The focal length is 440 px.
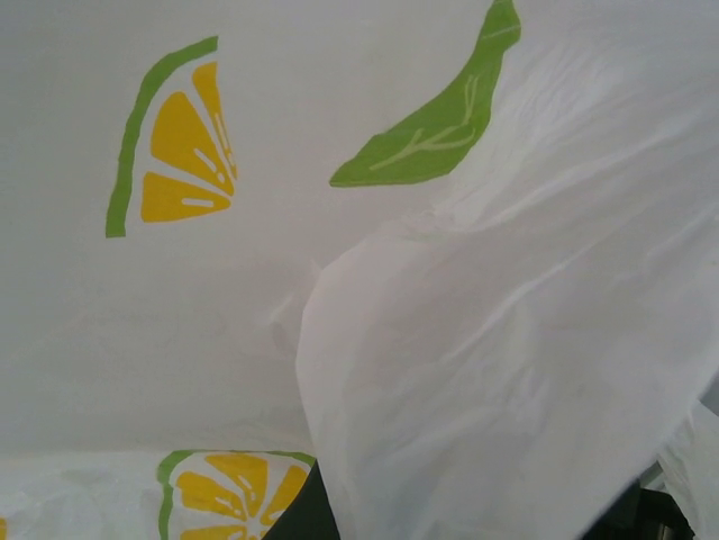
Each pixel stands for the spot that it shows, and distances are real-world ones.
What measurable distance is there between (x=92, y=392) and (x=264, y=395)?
0.09m

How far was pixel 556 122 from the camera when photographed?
0.34 metres

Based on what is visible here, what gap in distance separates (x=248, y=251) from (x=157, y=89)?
0.329ft

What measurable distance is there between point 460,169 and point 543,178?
0.06m

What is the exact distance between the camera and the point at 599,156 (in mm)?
334

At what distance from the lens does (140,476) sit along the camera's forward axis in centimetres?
22.4

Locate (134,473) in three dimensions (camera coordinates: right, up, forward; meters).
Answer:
(-0.115, -0.103, 0.224)

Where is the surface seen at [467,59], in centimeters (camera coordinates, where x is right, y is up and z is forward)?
(8.2, 15.9, 32.7)

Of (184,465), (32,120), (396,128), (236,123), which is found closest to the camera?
(32,120)

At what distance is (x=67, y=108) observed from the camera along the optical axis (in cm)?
21.5

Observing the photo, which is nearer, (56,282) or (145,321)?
(56,282)

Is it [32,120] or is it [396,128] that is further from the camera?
[396,128]

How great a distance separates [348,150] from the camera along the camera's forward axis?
30.4 centimetres

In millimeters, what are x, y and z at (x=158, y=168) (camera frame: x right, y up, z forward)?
(-108, 56, 238)

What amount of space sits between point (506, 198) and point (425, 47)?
127mm

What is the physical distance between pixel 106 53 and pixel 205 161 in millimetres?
71

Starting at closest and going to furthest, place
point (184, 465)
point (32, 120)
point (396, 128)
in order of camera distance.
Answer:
point (32, 120) → point (184, 465) → point (396, 128)

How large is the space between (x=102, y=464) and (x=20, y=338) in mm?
75

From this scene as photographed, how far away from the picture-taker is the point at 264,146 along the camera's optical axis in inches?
10.93

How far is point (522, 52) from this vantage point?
34.1 cm

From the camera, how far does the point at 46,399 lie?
21.1 centimetres

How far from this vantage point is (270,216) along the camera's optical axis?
27.3 centimetres

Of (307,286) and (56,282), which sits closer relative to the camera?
(56,282)
